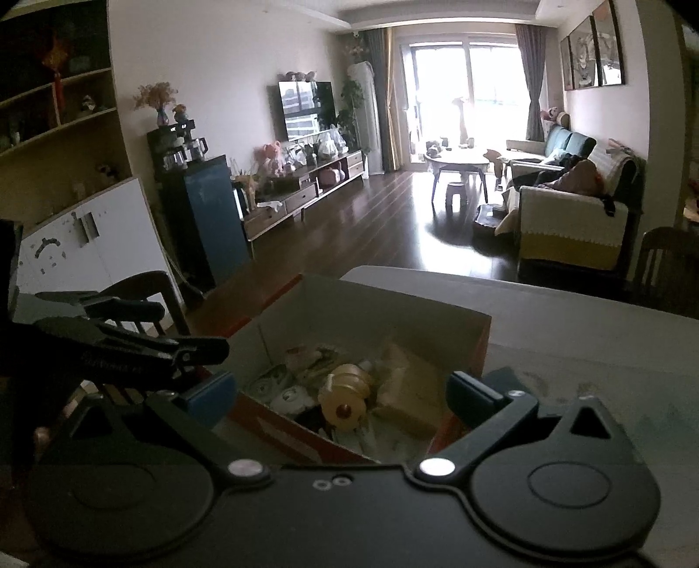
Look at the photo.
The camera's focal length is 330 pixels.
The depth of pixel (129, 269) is 1.61 m.
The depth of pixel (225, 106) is 2.39 m.
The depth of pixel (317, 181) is 3.37 m.
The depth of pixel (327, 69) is 3.53 m.
